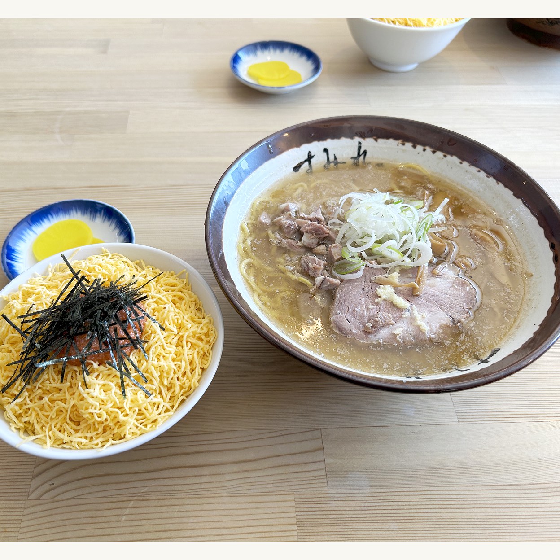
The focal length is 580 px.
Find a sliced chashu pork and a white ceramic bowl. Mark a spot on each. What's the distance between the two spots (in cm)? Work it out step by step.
Sliced chashu pork: at (404, 308), depth ≈ 37.7 cm
White ceramic bowl: at (401, 42), depth ≈ 55.9 cm
Difference in the image plane ≈ 25.1 cm
Depth difference = 55.9 - 37.7 = 18.2 cm
Total distance = √(difference in the image plane² + depth difference²) = √(25.1² + 18.2²) = 31.0 cm
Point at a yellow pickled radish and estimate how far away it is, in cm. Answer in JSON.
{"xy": [61, 238], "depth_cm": 43.5}
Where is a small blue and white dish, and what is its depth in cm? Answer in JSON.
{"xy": [277, 53], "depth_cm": 61.7}
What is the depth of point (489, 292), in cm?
39.1
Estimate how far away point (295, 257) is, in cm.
41.0
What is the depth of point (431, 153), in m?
0.437
